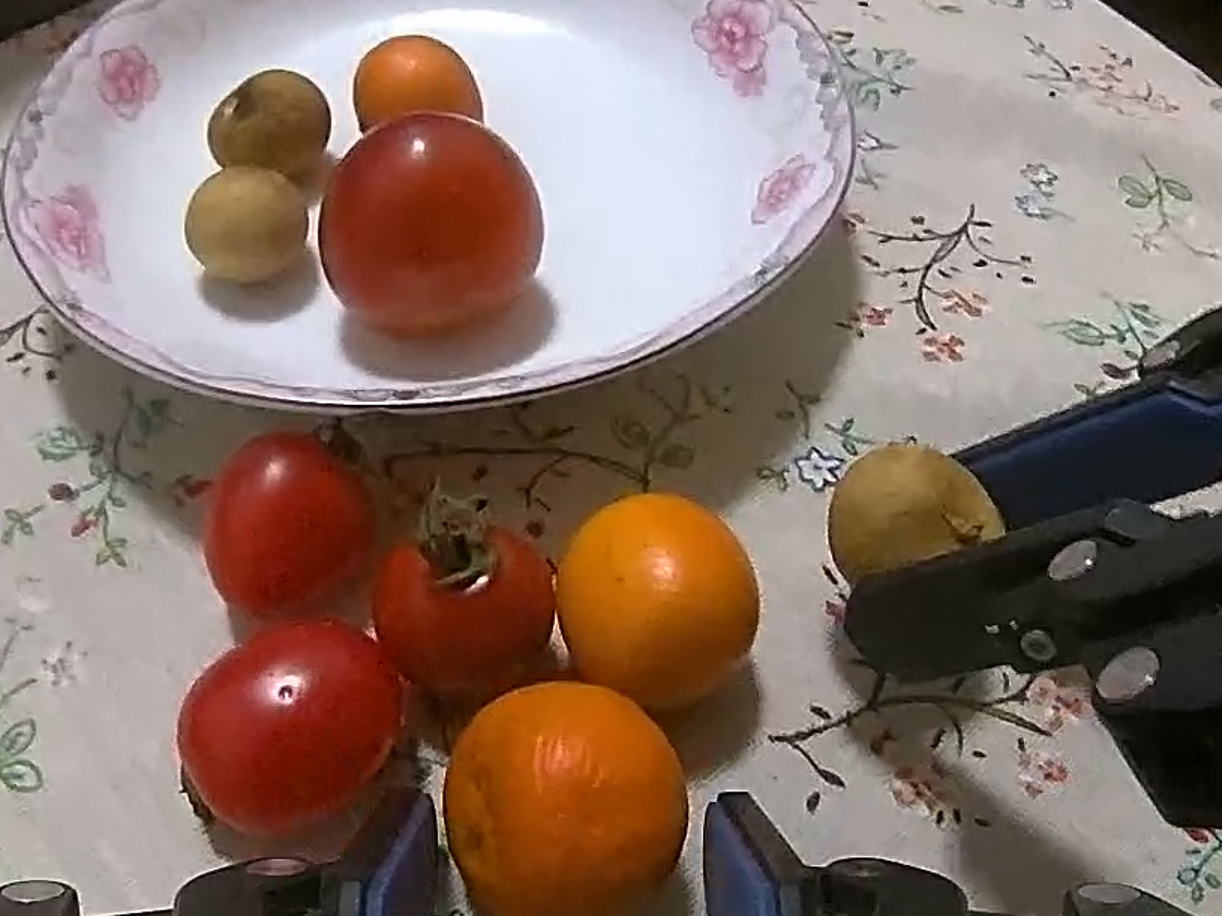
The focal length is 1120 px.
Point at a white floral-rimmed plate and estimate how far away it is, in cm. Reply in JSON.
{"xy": [667, 96], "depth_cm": 24.7}
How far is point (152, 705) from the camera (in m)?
0.18
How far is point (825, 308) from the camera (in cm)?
22.7
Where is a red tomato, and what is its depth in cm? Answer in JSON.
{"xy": [434, 233], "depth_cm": 18.6}
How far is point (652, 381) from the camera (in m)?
0.21
